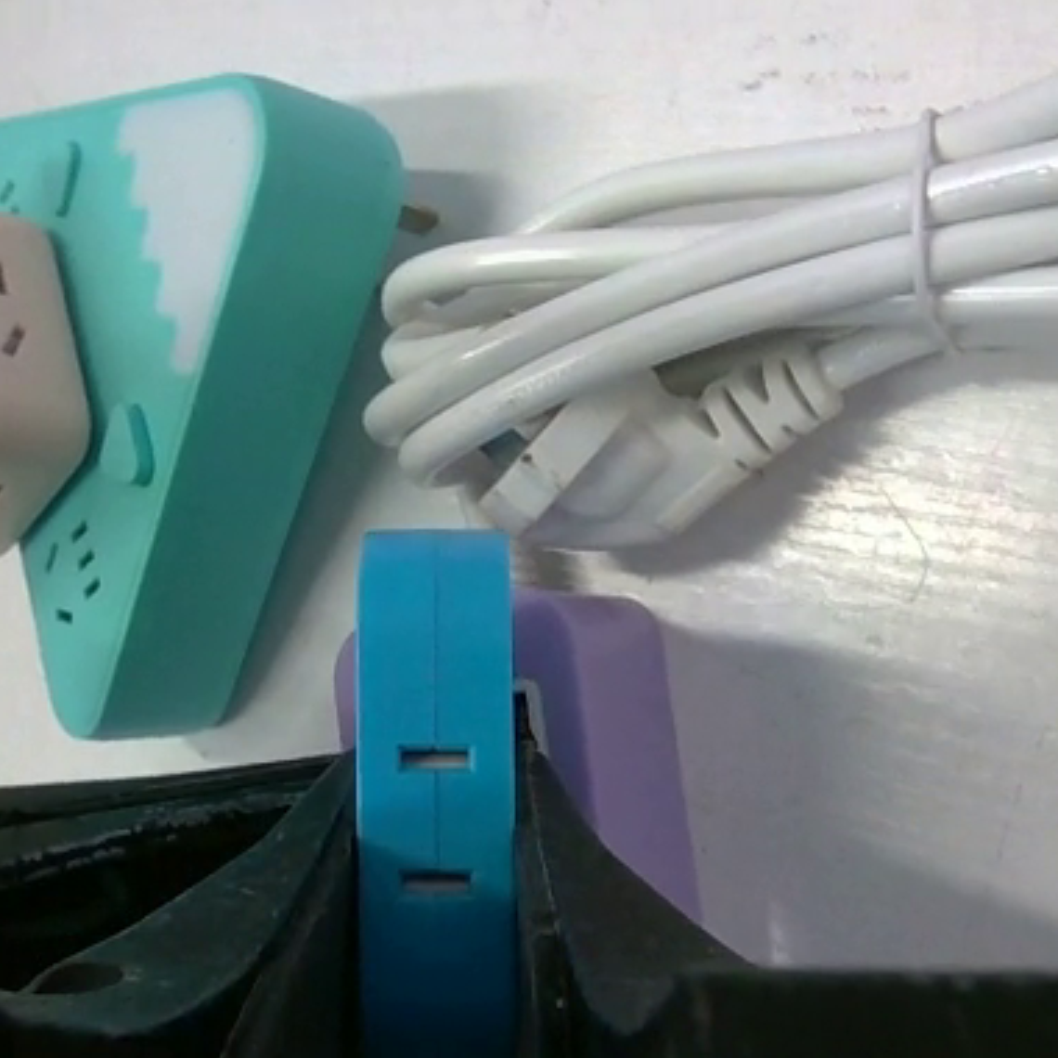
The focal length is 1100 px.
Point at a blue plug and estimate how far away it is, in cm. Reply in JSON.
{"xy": [215, 212], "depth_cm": 16.1}
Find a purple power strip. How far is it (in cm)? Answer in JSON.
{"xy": [591, 672], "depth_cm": 15.2}
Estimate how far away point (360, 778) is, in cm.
11.1
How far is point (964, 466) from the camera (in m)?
0.151
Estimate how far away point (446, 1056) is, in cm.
11.1
